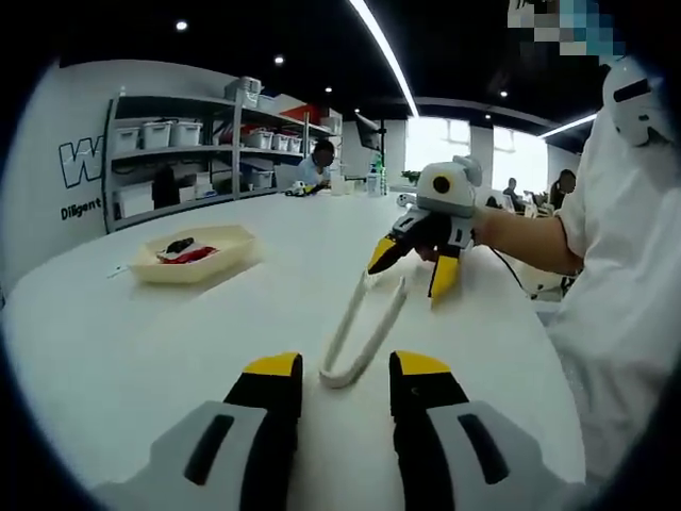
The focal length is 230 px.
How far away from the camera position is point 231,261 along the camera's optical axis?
266mm

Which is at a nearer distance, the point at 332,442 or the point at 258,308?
the point at 332,442

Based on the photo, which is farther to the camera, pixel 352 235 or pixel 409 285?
pixel 352 235

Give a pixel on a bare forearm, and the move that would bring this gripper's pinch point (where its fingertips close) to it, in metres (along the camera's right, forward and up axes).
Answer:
[527, 240], offset (0.285, 0.140, 0.074)

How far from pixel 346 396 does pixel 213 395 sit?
8.2 centimetres

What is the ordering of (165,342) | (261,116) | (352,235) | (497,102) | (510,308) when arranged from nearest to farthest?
(165,342), (510,308), (352,235), (261,116), (497,102)

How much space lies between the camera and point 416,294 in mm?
229

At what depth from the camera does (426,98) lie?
384.4cm

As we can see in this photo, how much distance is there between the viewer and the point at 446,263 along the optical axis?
0.759 feet

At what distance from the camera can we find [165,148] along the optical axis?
1304 mm

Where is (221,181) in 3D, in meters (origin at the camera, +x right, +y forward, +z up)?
(-1.619, 2.519, 0.968)

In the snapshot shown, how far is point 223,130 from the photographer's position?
2314 mm

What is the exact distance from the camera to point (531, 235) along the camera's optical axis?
26.1 cm

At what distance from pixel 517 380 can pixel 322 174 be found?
2.362 m

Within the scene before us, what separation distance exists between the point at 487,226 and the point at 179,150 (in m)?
2.250

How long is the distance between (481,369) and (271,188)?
3.073 m

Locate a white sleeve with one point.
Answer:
(596,202)

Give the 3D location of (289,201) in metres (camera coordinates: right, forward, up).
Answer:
(-0.261, 1.018, 0.253)

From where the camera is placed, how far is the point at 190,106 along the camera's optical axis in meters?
1.554
